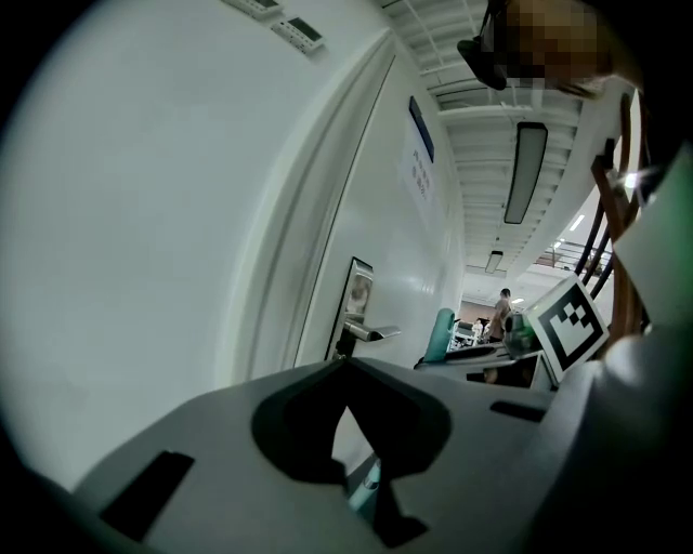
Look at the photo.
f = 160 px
The estimated depth of the spot at (328,134) from the camera is 19 centimetres.
Out of the spot at (221,172) and the spot at (338,183), closest to the camera is the spot at (221,172).
Along the camera's viewing axis, the spot at (364,232) is 31 centimetres out.
The spot at (240,305) is at a depth of 15 centimetres.
In camera coordinates, the spot at (418,332) has a depth of 77 centimetres.
The camera is separated from the spot at (343,135) by 22 centimetres.
The segment joining the spot at (221,172) and the spot at (364,232) has a length of 25 centimetres.
